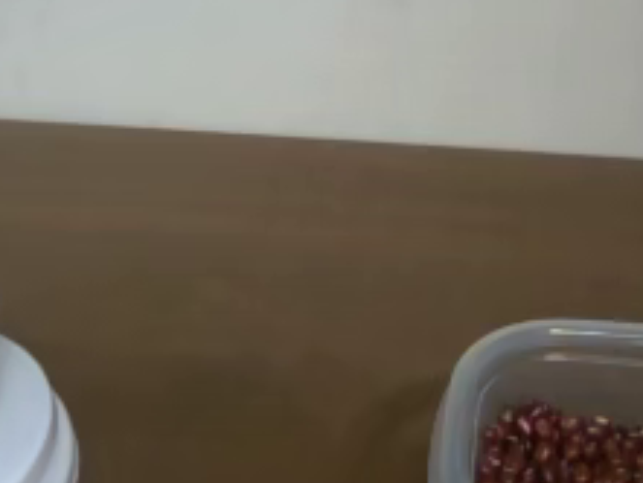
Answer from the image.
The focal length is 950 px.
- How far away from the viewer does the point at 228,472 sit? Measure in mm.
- 359 millimetres
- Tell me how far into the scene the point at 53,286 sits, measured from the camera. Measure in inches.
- 18.8 inches
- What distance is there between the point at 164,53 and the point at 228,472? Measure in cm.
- 35.2 centimetres
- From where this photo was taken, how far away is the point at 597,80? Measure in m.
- 0.585 metres
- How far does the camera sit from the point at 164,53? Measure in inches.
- 24.8 inches
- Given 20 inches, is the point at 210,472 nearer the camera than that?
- yes
